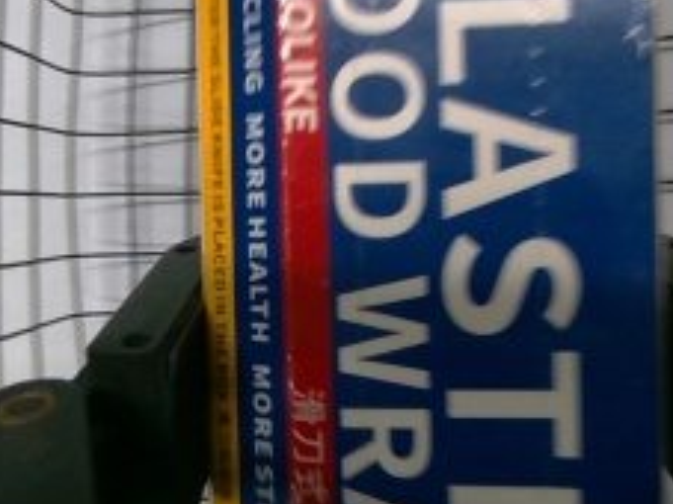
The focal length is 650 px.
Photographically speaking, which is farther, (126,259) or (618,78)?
(126,259)

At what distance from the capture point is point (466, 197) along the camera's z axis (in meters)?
0.064

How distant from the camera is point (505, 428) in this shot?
6.5cm

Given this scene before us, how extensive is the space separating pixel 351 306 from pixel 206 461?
2.6 cm

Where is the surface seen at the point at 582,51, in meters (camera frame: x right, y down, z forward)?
(0.024, -0.020, 0.061)

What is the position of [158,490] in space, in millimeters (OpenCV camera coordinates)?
(-19, 25, 71)

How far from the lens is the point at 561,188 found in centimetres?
6.2

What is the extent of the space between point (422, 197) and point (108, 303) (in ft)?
0.341

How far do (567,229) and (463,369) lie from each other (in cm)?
1.7

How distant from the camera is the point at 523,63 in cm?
6.2

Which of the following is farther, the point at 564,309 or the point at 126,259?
the point at 126,259

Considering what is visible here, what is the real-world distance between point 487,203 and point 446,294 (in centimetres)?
1.0

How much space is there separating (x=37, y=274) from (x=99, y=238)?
0.061 ft

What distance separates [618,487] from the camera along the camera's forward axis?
0.207 feet

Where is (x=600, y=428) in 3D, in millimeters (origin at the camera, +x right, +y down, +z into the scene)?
(26, 17, 63)

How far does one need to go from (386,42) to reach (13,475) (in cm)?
5.3

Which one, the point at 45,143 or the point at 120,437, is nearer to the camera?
the point at 120,437

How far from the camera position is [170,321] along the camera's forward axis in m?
0.073

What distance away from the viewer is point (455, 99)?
0.064 m

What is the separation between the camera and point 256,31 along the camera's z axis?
6.8 cm

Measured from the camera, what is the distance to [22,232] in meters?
0.154
